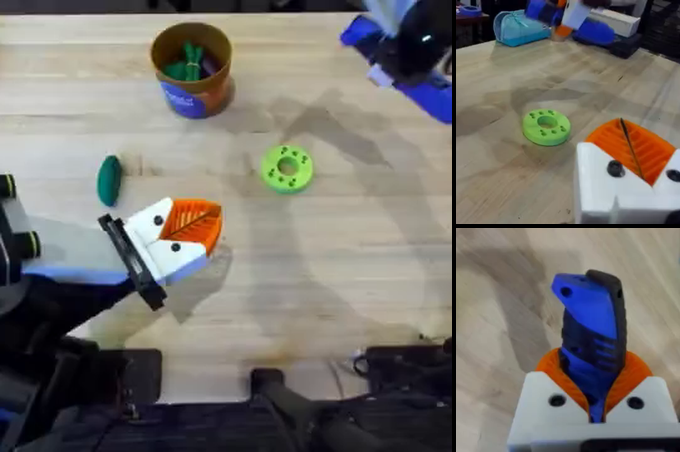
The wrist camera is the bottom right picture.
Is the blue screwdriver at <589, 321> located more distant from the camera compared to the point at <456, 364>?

No

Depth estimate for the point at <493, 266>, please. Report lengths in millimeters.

279

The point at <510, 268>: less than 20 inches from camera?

Yes

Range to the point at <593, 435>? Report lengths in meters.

0.095

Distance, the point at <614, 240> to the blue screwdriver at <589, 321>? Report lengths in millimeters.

229

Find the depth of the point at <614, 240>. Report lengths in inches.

12.9

